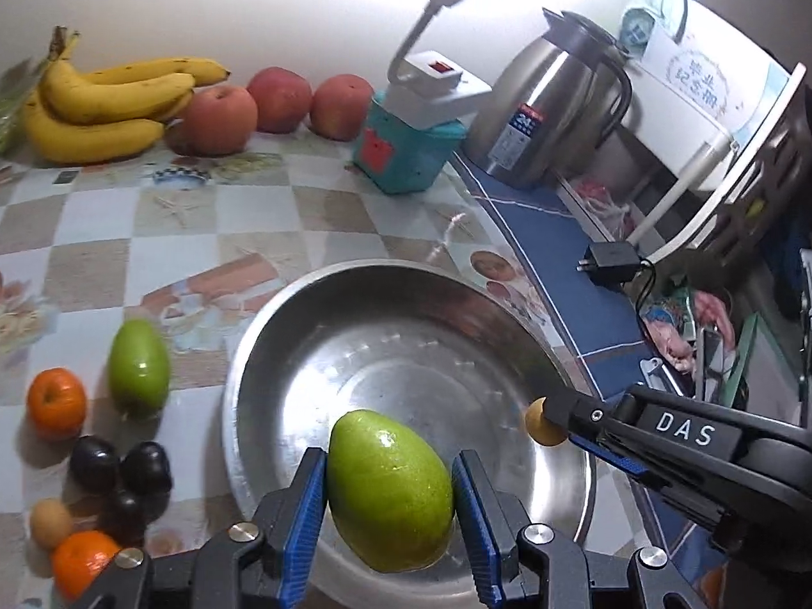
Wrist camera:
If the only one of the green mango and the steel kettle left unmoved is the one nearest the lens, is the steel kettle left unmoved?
No.
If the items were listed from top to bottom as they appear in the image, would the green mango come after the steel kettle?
Yes.
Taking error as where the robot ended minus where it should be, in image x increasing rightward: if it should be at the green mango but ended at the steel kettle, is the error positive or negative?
Positive.
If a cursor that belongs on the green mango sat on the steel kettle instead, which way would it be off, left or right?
Right.
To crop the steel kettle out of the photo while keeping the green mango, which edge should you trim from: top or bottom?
Top.
